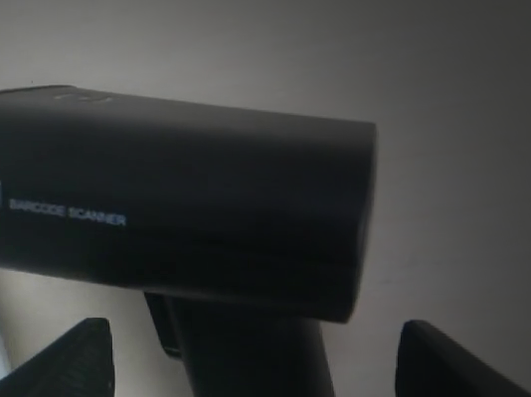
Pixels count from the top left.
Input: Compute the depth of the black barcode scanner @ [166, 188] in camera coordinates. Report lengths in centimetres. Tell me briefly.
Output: 9.4 cm.
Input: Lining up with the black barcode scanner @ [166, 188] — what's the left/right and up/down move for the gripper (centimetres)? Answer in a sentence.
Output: Jog 1.9 cm left and 4.6 cm up.
